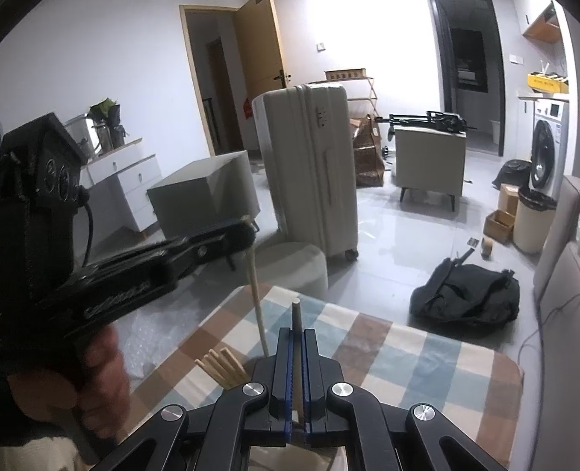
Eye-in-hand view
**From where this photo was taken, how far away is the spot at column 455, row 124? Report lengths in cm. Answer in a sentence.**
The depth is 115.8 centimetres.

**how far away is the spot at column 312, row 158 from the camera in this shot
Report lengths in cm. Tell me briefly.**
Somewhere near 86.5 centimetres.

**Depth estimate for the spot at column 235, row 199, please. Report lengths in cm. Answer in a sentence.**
It's roughly 119.2 centimetres from the lens.

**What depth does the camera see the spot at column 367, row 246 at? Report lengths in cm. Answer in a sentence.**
It's 122.4 centimetres away.

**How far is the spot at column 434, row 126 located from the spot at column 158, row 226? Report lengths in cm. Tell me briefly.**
~200.5 centimetres

